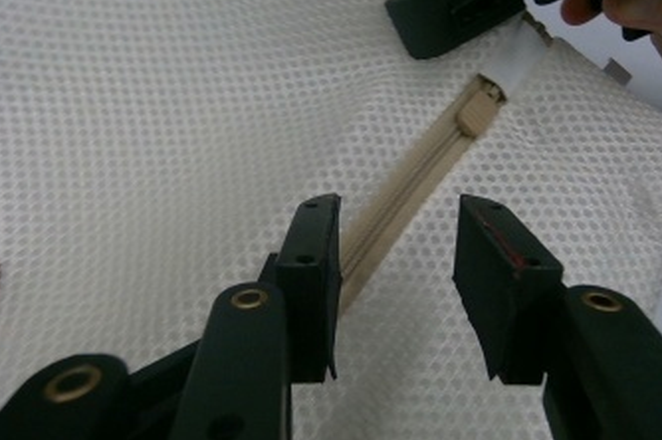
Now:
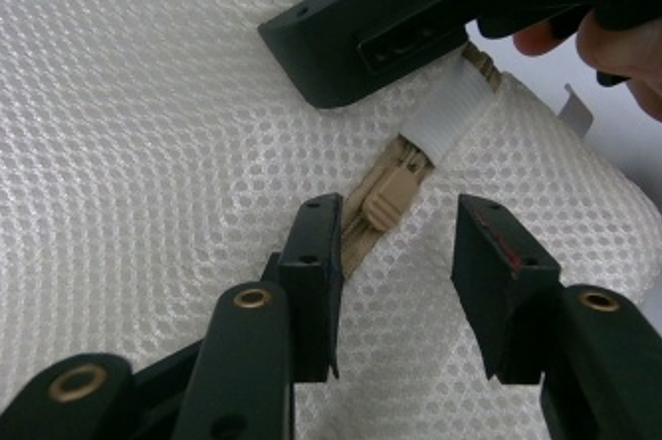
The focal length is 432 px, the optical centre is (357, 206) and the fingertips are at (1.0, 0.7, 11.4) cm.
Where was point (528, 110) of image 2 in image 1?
[576, 59]
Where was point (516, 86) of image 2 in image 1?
[565, 43]
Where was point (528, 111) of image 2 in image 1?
[576, 61]
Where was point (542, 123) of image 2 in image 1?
[589, 70]
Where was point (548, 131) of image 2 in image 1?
[594, 76]
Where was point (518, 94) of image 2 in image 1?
[567, 48]
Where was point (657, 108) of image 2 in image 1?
out of view
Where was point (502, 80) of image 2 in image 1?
[553, 39]
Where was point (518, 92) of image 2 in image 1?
[567, 47]
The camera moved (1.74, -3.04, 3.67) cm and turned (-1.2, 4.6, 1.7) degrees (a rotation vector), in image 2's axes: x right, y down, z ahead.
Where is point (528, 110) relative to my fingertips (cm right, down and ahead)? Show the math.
Match in image 1: (576, 59)
Lens distortion: small
Corrected for the turn = (576, 59) rotated by (1.2, -4.6, -1.7) degrees = (531, 49)
Shift in y = 49 − 110 = -61 px
Pixels from centre = 49 − 206 = -157 px
Depth = (focal length × move down − pixels from centre × move ahead) / shift = (432 × (-3.04) − (-157) × 3.67) / (-61) = (-1313.28 − (-576.19)) / (-61) = -737.09 / (-61) = 12.1 cm
Right of the camera = (x − centre x) × depth / focal length = (528 − 357) × 12.1 / 432 = 4.8 cm
Down from the camera = (y − centre y) × depth / focal length = (110 − 206) × 12.1 / 432 = -2.7 cm
Offset = (right, down, depth) − fingertips = (4.8, -2.7, 12.1) − (1.0, 0.7, 11.4) = (3.8, -3.4, 0.7) cm
Would the fingertips close on that exact spot? no
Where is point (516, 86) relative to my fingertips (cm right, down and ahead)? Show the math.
Match in image 1: (565, 43)
Lens distortion: small
Corrected for the turn = (565, 43) rotated by (1.2, -4.6, -1.7) degrees = (520, 33)
Shift in y = 33 − 86 = -53 px
Pixels from centre = 33 − 206 = -173 px
Depth = (focal length × move down − pixels from centre × move ahead) / shift = (432 × (-3.04) − (-173) × 3.67) / (-53) = (-1313.28 − (-634.91)) / (-53) = -678.37 / (-53) = 12.8 cm
Right of the camera = (x − centre x) × depth / focal length = (516 − 357) × 12.8 / 432 = 4.7 cm
Down from the camera = (y − centre y) × depth / focal length = (86 − 206) × 12.8 / 432 = -3.6 cm
Offset = (right, down, depth) − fingertips = (4.7, -3.6, 12.8) − (1.0, 0.7, 11.4) = (3.7, -4.3, 1.4) cm
Would the fingertips close on that exact spot? no
